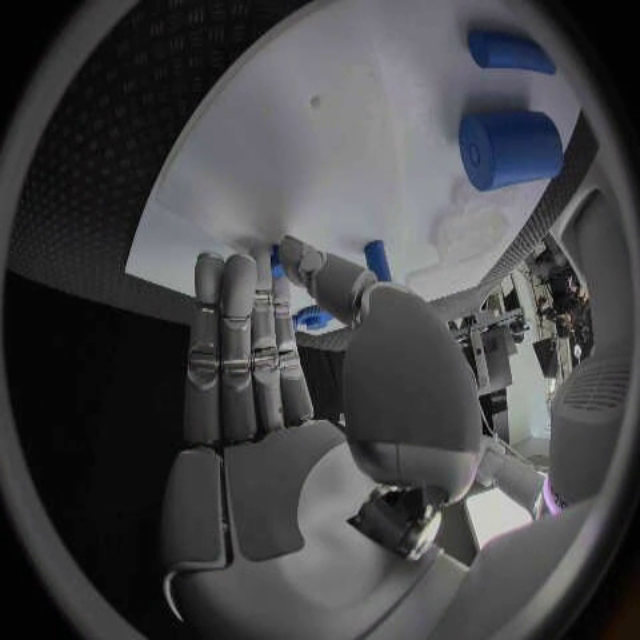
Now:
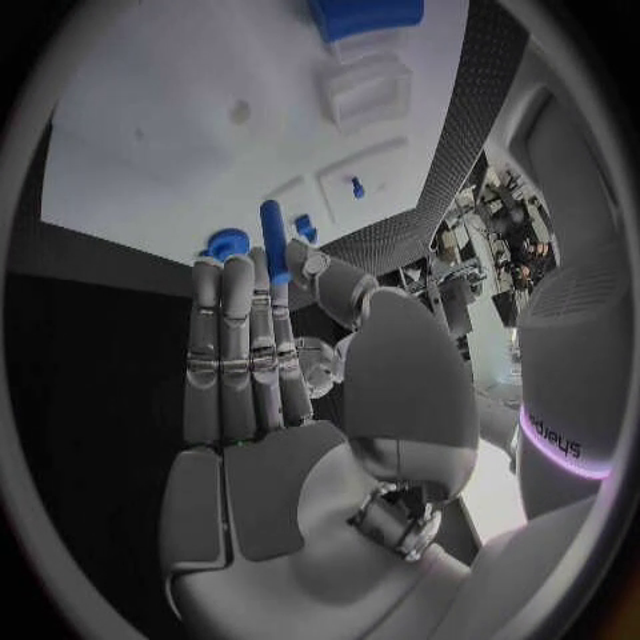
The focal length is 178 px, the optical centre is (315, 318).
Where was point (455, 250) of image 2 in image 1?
[499, 296]
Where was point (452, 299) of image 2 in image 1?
[495, 349]
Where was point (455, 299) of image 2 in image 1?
[497, 350]
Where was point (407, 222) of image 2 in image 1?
[465, 294]
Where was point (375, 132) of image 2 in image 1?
[464, 248]
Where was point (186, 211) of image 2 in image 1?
[292, 290]
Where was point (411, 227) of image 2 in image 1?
[468, 296]
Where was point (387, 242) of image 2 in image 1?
[444, 307]
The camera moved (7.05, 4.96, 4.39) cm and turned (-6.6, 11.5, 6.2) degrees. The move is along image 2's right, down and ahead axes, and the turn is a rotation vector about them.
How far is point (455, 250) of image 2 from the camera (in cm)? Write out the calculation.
Match in image 1: (499, 296)
Lens distortion: too large to triangulate
Estimated depth ≈ 118.1 cm
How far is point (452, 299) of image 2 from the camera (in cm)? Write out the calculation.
Match in image 1: (495, 349)
Lens distortion: too large to triangulate
Estimated depth ≈ 111.8 cm
